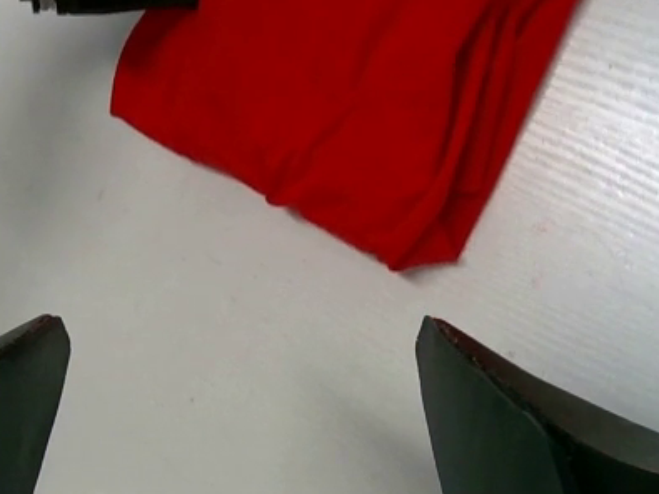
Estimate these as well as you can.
Input: How far back from the lens is the red t-shirt near (x=369, y=50)? Roughly is fine. Don't use digits.
Output: Twenty-nine centimetres
Input: What distance separates the spot at (x=576, y=115) from the camera? Roughly is fine. Don't use digits.
Output: Twenty-seven centimetres
Input: How far into the scene is the spot at (x=90, y=406), counting from the camera? Roughly is fine. Don't use digits.
Output: Forty centimetres
